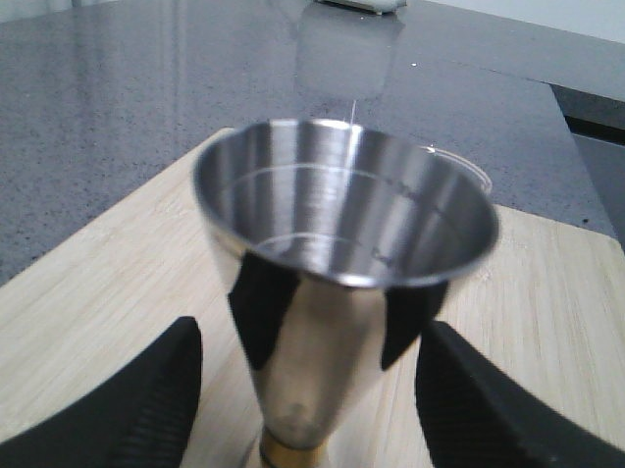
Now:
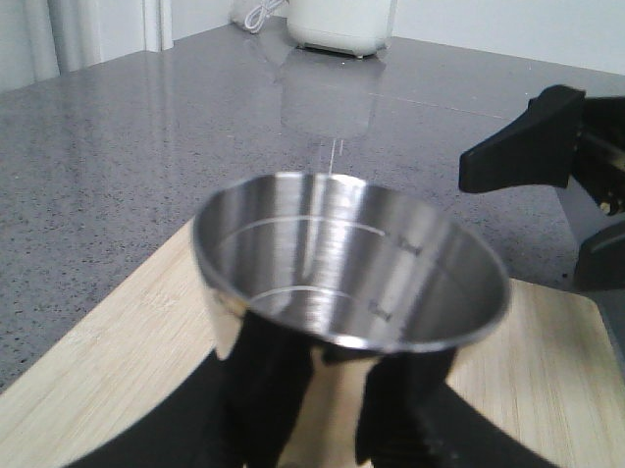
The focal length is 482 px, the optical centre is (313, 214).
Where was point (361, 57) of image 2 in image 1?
[380, 13]
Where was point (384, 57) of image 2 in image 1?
[404, 14]
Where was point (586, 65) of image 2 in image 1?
[609, 36]
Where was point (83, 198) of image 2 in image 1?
[96, 119]
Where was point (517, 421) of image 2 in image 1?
[537, 338]
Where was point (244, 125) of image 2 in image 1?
[260, 65]
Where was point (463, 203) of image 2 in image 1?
[483, 150]
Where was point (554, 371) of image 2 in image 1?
[576, 298]
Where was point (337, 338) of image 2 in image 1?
moved
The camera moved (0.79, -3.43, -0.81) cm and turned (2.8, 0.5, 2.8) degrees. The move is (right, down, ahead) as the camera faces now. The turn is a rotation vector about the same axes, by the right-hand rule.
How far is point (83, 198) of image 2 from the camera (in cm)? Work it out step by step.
In image 1: (96, 119)
Lens distortion: small
Without the rotation = (96, 119) rotated by (-2.8, -0.5, -2.8) degrees = (89, 154)
Parallax in y = 154 - 198 = -44 px
Pixels from centre = 154 - 214 = -60 px
Depth = (focal length * move down - pixels from centre * move ahead) / parallax = (482 * (-3.43) - (-60) * (-0.81)) / (-44) = (-1653.26 - 48.6) / (-44) = -1701.86 / (-44) = 38.7 cm
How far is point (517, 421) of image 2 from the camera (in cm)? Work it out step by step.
In image 1: (537, 338)
Lens distortion: small
Without the rotation = (537, 338) rotated by (-2.8, -0.5, -2.8) degrees = (541, 352)
Parallax in y = 352 - 421 = -69 px
Pixels from centre = 352 - 214 = 138 px
Depth = (focal length * move down - pixels from centre * move ahead) / parallax = (482 * (-3.43) - 138 * (-0.81)) / (-69) = (-1653.26 - (-111.78)) / (-69) = -1541.48 / (-69) = 22.3 cm
